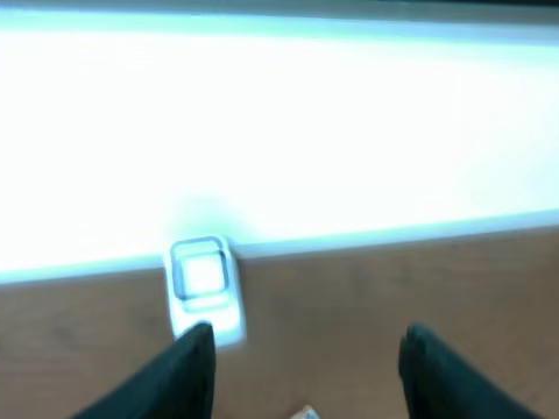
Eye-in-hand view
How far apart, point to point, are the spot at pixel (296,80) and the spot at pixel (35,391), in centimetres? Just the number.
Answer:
49.8
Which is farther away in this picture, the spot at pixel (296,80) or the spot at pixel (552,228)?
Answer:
spot at pixel (552,228)
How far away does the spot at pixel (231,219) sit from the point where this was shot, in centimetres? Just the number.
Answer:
58.2
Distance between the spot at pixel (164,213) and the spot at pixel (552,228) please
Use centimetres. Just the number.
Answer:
75.8
